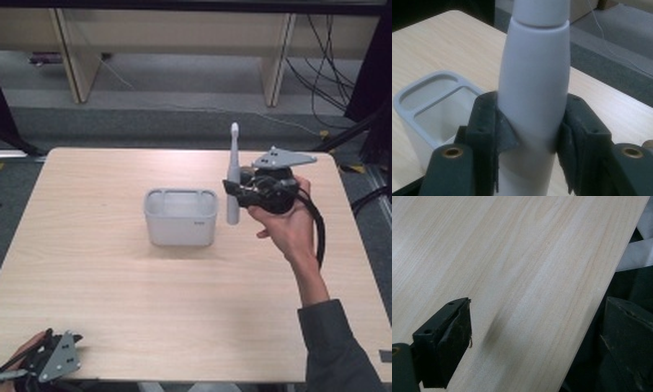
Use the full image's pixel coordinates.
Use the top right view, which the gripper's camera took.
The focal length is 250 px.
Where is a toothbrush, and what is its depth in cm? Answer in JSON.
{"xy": [535, 73], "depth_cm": 7.8}
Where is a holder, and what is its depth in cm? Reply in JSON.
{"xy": [434, 100], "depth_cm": 25.1}
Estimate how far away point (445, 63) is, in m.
0.476
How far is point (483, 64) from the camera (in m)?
0.479
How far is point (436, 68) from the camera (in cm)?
46.6
